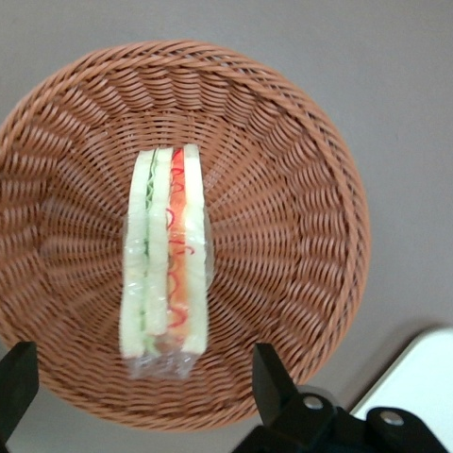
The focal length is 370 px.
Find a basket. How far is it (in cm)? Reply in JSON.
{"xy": [51, 189], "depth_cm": 30.4}
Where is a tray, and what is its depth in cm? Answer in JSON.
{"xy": [437, 378], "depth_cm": 33.1}
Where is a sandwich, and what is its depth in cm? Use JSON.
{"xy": [165, 251], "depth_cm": 22.2}
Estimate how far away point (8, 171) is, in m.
0.268
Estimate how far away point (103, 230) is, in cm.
30.5
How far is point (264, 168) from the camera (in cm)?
29.0
